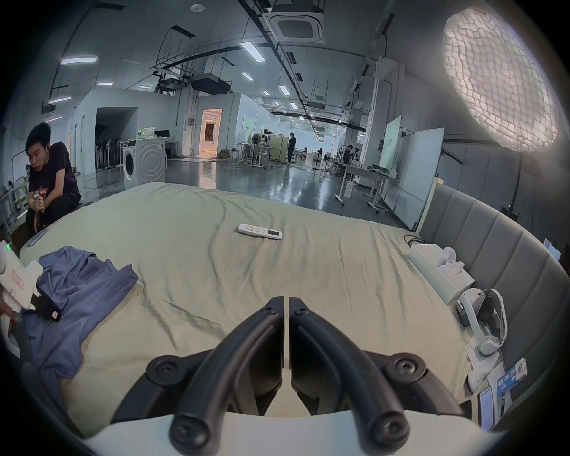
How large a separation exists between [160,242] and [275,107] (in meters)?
7.608

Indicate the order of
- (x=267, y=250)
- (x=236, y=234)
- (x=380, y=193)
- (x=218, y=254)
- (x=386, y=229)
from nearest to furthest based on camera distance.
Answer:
(x=218, y=254), (x=267, y=250), (x=236, y=234), (x=386, y=229), (x=380, y=193)

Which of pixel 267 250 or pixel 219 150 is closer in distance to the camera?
pixel 267 250

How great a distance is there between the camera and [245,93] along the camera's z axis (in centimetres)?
574.3

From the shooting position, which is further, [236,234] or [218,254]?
[236,234]

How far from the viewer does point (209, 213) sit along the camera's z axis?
0.677 metres

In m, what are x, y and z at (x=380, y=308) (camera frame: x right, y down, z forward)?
(0.240, 0.202, 0.353)

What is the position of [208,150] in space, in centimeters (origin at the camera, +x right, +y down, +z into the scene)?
(-337.3, -346.3, 652.0)

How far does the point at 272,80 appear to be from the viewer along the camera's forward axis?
5.351 metres

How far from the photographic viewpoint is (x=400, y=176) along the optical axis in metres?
3.023

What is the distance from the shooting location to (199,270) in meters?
0.378

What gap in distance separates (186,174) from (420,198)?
500.6 centimetres

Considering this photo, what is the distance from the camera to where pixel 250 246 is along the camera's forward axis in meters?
0.514

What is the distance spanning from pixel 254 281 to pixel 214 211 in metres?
0.444

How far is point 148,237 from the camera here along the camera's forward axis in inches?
17.39

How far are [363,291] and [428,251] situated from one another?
0.419 meters

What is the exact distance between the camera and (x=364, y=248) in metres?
0.619

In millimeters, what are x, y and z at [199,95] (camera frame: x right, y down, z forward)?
(-3801, -5924, 5406)

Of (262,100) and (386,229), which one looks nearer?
(386,229)

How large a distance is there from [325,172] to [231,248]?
6.422 m

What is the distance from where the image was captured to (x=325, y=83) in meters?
5.266

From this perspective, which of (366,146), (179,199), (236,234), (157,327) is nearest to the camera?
(157,327)

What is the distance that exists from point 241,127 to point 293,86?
287.0cm
